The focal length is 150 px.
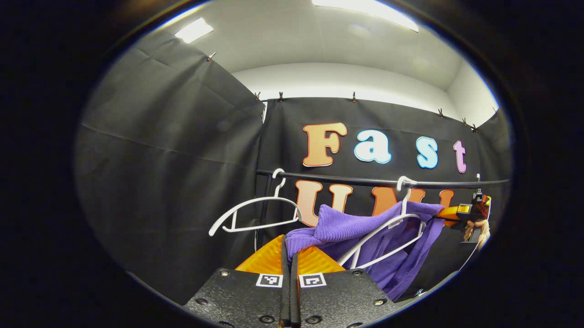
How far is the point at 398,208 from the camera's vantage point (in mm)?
212

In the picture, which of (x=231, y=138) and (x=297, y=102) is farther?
(x=297, y=102)

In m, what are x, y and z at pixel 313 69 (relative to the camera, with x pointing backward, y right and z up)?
(-1.287, 0.248, 1.213)

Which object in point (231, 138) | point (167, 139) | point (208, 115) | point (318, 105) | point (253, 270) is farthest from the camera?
point (318, 105)

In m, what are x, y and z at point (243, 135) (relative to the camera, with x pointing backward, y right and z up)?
(-0.856, -0.295, 0.209)

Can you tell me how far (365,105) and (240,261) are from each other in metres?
1.473

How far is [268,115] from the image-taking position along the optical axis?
1054mm

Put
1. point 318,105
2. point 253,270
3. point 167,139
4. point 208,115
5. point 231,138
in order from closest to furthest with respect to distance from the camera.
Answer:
point 253,270 → point 167,139 → point 208,115 → point 231,138 → point 318,105

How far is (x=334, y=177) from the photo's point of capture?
1.062 feet

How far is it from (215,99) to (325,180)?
2.353ft

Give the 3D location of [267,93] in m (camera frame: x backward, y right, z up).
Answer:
(-1.116, -0.207, 0.716)

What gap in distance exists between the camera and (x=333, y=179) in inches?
12.63

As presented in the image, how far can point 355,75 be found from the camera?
111.5 cm

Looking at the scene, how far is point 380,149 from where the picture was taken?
756 mm

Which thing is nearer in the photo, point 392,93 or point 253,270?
point 253,270

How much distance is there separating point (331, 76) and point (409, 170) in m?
1.231

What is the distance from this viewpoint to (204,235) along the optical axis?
21.17 inches

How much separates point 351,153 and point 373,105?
1.562 feet

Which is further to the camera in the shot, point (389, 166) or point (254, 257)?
point (389, 166)

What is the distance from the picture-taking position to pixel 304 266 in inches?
3.08

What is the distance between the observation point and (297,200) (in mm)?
844

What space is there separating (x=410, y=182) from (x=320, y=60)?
1.825 m

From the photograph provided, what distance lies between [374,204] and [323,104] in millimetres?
823
